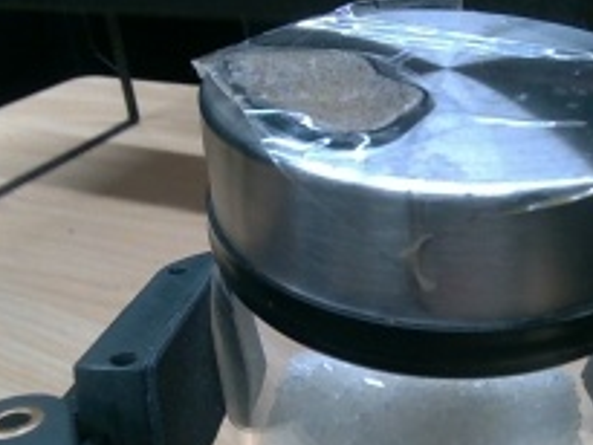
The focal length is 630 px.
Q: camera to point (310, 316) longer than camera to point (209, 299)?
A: no
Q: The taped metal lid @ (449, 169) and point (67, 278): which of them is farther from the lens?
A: point (67, 278)
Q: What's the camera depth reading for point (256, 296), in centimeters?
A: 6.7 centimetres
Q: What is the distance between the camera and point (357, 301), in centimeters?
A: 5.9 centimetres
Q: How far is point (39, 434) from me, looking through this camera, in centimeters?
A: 6.6 centimetres
